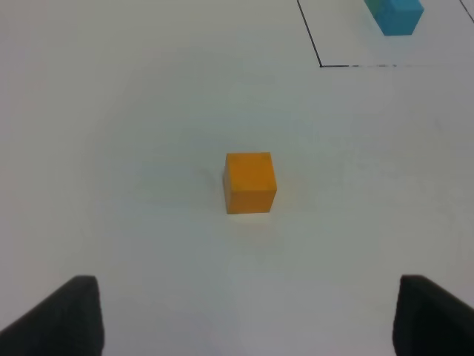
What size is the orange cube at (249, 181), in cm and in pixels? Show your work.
Physical size ≈ 5.2 cm
Opposite edges: (249, 153), (250, 213)
Size in the image = √((250 - 249)² + (213 - 153)²) = 60 px
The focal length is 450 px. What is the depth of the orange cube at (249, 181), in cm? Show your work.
Distance = focal length × physical size / size in the image = 450 × 5.2 / 60 = 39.0 cm
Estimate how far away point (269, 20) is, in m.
0.586
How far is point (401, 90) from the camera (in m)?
0.525
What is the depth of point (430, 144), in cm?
47.3
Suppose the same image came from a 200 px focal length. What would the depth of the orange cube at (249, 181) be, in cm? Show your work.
Distance = focal length × physical size / size in the image = 200 × 5.2 / 60 = 17.3 cm
